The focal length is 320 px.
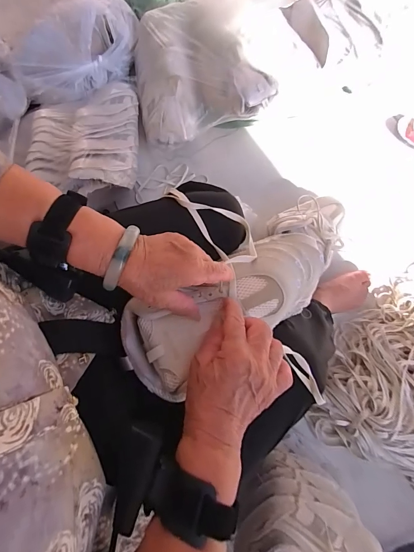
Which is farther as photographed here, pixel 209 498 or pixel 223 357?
pixel 223 357

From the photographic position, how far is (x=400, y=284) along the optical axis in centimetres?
85.1

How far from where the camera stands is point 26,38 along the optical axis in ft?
2.021

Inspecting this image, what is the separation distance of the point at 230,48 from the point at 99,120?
1.179ft

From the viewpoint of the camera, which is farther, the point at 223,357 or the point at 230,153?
the point at 230,153

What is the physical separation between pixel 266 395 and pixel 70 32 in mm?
822

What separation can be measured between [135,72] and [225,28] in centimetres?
27.2

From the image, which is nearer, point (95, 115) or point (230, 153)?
point (95, 115)

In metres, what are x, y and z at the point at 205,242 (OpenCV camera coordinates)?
(-0.007, -0.049, 0.393)

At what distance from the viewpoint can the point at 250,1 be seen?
0.735 metres

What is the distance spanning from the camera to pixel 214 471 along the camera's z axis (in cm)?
28.0

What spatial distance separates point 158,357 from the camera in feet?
1.143

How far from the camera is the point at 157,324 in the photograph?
352 millimetres

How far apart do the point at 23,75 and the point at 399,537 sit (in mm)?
1317

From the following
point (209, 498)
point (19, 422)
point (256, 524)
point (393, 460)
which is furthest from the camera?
point (393, 460)

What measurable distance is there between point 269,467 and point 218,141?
29.29 inches

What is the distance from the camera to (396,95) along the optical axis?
0.893 metres

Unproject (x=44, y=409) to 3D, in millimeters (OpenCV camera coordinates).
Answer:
(-102, 77, 199)

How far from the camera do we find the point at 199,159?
86.4 centimetres

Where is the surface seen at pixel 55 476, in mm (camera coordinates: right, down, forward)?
(-93, 113, 200)

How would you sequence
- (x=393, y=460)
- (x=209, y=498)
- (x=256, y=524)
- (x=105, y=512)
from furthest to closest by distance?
(x=393, y=460)
(x=256, y=524)
(x=105, y=512)
(x=209, y=498)

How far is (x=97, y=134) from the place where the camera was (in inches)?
26.71

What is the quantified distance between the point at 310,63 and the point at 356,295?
60.2cm
